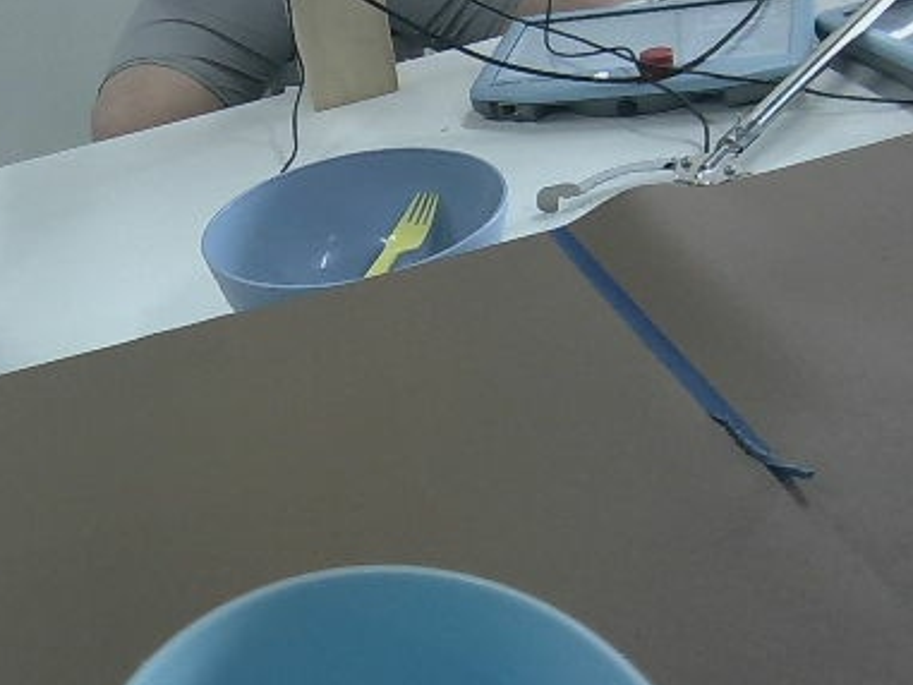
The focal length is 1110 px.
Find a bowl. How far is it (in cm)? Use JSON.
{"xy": [310, 228], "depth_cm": 76.9}
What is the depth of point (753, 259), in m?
0.544
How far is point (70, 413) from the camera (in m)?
0.558
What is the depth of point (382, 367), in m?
0.534
